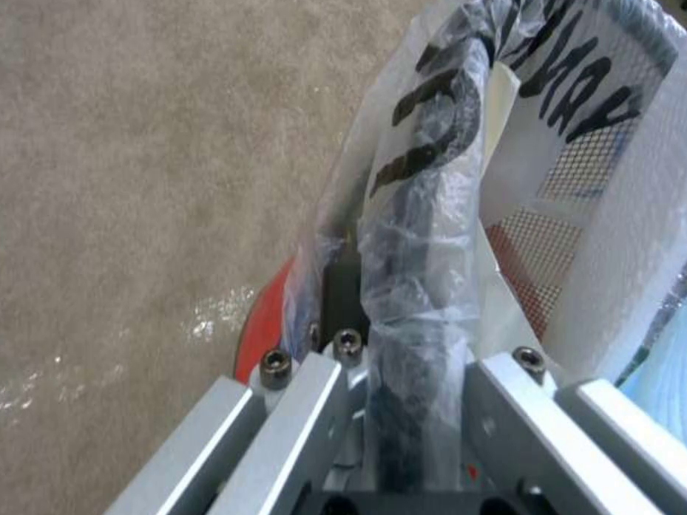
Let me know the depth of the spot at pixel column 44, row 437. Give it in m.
approx. 0.348 m

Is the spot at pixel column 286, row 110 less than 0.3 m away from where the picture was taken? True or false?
false

